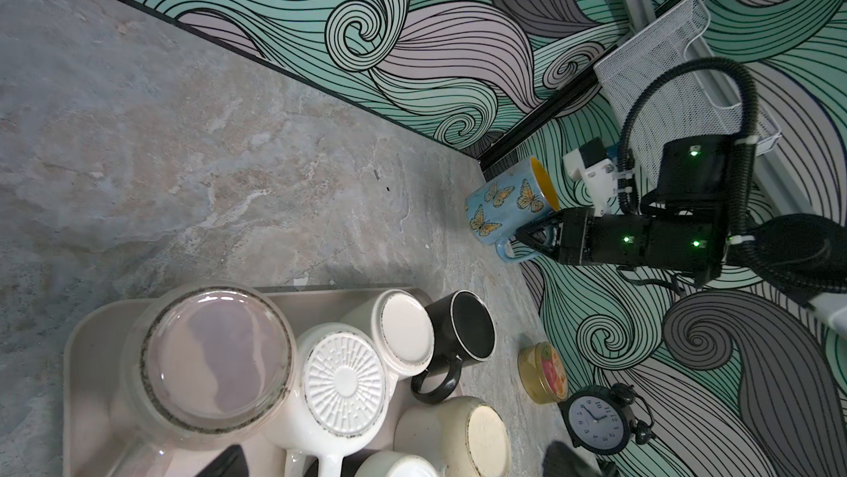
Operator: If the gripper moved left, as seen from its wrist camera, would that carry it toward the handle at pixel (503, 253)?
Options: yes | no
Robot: no
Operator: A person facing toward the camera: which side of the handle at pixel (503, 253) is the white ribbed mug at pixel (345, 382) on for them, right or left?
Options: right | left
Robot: right
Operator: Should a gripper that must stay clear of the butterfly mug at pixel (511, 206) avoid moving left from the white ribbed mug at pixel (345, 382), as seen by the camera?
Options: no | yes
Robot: no
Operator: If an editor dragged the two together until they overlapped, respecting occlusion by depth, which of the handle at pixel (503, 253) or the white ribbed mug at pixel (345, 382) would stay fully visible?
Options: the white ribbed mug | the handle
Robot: the white ribbed mug
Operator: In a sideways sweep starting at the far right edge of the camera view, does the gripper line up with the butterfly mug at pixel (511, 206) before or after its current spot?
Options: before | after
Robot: before
